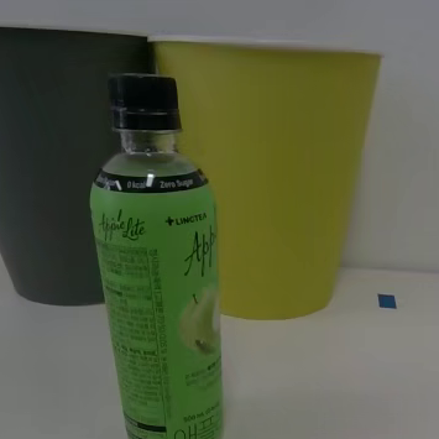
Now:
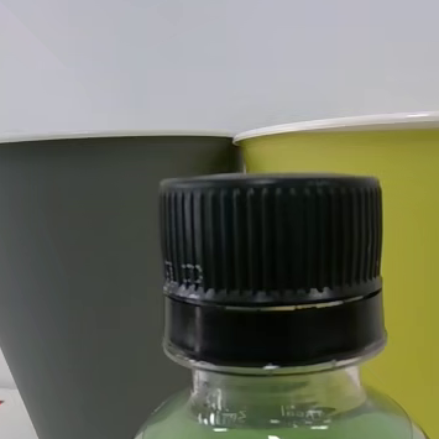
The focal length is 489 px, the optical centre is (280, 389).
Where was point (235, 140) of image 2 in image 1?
[148, 40]
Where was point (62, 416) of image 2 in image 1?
[27, 237]
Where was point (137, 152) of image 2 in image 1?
[81, 42]
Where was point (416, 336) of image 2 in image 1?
[263, 183]
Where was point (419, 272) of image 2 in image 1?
[263, 140]
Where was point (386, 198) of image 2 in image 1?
[241, 90]
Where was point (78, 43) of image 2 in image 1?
out of view
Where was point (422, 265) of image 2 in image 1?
[264, 135]
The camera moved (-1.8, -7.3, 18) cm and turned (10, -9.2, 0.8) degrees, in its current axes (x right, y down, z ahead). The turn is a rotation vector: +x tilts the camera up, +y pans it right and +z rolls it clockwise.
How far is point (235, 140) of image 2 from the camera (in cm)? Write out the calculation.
Match in image 1: (148, 40)
Lens distortion: too large to triangulate
Depth by eye ≈ 26.6 cm
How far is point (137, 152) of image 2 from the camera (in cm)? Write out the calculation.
Match in image 1: (81, 42)
Lens distortion: too large to triangulate
Depth by eye ≈ 24.8 cm
